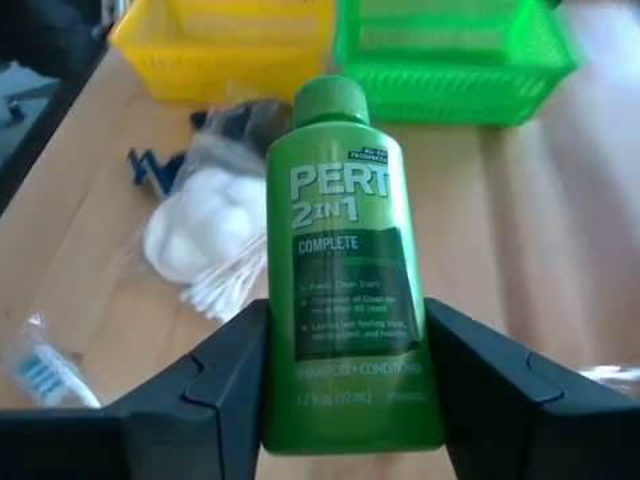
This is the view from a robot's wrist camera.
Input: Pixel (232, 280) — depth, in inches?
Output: Approximately 9.0in.
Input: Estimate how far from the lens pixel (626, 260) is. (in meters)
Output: Looks like 0.249m.
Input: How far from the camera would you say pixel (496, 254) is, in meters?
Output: Estimated at 0.253m.
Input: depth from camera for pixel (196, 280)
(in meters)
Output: It's 0.228m away.
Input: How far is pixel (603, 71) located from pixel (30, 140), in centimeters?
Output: Around 45.2cm.
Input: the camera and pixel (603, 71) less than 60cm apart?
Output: Yes
